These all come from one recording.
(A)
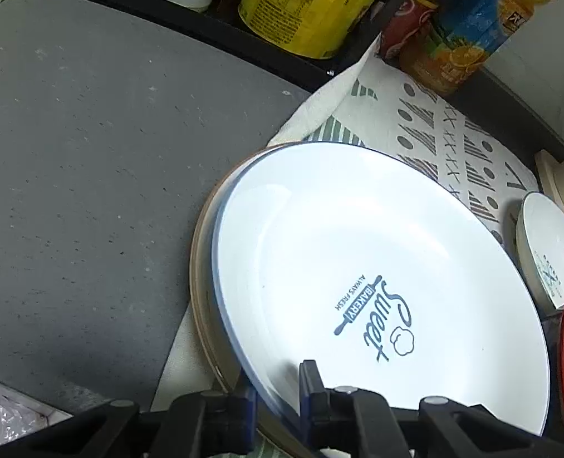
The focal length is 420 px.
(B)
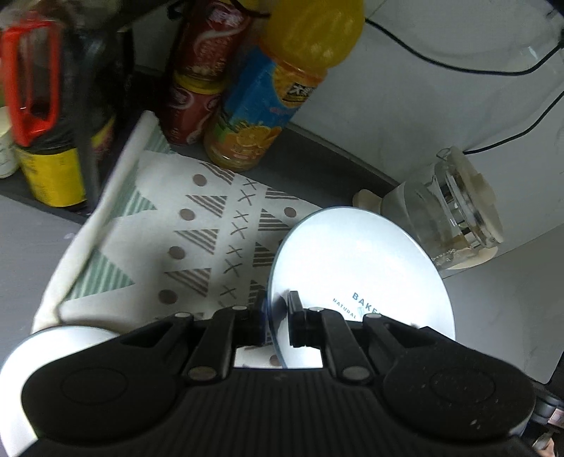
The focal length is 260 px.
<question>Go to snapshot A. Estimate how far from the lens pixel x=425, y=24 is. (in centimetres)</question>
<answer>Close to 41.5 centimeters.</answer>
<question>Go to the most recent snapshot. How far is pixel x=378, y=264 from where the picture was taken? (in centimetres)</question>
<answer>That's 20.8 centimeters.</answer>
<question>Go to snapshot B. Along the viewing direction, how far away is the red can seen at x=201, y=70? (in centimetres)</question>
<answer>It's 22.0 centimeters away.</answer>
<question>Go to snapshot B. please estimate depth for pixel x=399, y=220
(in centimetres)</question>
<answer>About 33.1 centimeters.</answer>
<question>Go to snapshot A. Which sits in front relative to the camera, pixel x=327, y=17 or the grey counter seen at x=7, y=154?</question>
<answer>The closer one is the grey counter seen at x=7, y=154.</answer>
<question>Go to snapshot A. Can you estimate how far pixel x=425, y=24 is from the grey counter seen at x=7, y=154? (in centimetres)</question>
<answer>It comes to 43.2 centimeters.</answer>
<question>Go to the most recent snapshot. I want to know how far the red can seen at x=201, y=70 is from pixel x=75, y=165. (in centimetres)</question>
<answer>It comes to 15.4 centimeters.</answer>
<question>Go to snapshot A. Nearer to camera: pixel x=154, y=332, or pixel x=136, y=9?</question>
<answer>Pixel x=154, y=332 is closer to the camera.</answer>
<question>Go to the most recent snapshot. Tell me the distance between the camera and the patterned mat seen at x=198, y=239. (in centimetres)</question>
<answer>Close to 26.7 centimeters.</answer>
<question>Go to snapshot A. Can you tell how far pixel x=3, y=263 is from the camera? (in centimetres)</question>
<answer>Depth: 17.9 centimeters.</answer>
